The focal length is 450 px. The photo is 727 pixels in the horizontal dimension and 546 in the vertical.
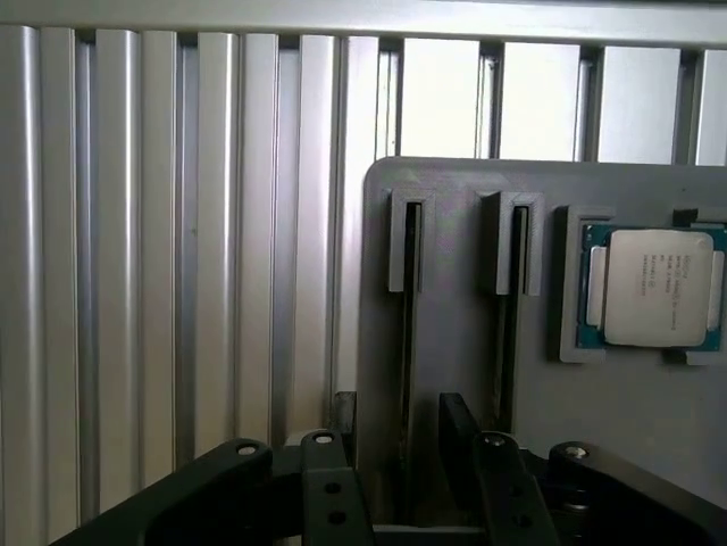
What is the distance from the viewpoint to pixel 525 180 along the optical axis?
0.17 metres

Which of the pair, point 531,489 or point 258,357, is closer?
point 531,489

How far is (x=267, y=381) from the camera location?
184mm

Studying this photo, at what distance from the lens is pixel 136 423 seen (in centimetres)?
18.5

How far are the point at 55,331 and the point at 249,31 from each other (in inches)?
5.72

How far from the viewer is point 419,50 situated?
6.94 inches

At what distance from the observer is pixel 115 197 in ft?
0.59

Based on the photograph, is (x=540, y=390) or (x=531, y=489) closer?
(x=531, y=489)

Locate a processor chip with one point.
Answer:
[654,284]

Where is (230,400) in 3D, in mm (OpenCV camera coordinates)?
(-55, 51, 185)

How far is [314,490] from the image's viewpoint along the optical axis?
84mm

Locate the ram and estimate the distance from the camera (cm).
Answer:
(408,340), 17.2 cm

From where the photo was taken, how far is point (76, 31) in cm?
17.7

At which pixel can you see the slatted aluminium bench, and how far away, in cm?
(170, 284), 18.2 cm

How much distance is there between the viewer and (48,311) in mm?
182

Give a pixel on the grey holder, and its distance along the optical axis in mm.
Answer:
(453, 284), 174 mm

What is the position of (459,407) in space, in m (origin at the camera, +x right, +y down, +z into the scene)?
(0.030, 0.040, 0.139)

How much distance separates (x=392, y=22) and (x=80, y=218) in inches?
5.85

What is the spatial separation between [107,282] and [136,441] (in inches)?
2.65

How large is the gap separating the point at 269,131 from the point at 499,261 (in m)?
0.10
